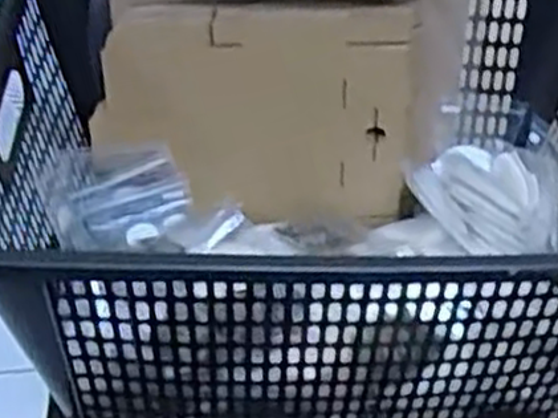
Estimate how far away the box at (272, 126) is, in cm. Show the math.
Edges: (89, 122), (410, 120)
Physical span ≈ 32.1 cm
Apparent span = √((410 − 89)² + (122 − 120)²) = 321 px
Focal length ≈ 960 px
Depth = focal length × physical span ÷ apparent span = 960 × 32.1 ÷ 321 = 96.0 cm
